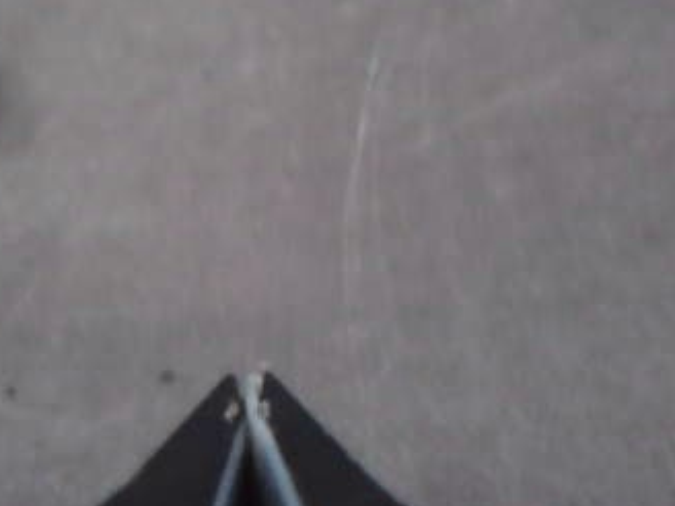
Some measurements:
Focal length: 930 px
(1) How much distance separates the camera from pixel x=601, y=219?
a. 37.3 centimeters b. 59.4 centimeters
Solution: a. 37.3 centimeters
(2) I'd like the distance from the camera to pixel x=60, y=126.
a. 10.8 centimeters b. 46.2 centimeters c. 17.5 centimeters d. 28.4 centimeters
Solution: b. 46.2 centimeters
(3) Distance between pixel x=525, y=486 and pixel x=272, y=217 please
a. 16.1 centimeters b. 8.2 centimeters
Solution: a. 16.1 centimeters
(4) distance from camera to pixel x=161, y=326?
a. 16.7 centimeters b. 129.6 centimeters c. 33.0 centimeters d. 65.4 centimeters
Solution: c. 33.0 centimeters
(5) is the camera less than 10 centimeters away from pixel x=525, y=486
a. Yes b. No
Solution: b. No
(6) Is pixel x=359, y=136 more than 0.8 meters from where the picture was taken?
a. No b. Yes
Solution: a. No
